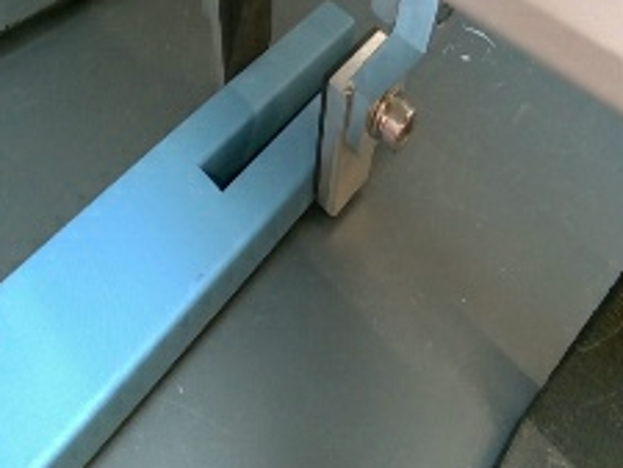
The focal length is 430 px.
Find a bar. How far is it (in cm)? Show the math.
Pixel: (150, 289)
Edge pixels: (97, 201), (220, 308)
Apparent size = √((220 − 97)² + (308 − 201)²) = 163 px
Physical size ≈ 4.4 cm
Distance = focal length × physical size ÷ apparent size = 430 × 4.4 ÷ 163 = 11.6 cm
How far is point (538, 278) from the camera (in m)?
0.130
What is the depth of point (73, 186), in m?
0.149
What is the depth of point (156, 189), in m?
0.130
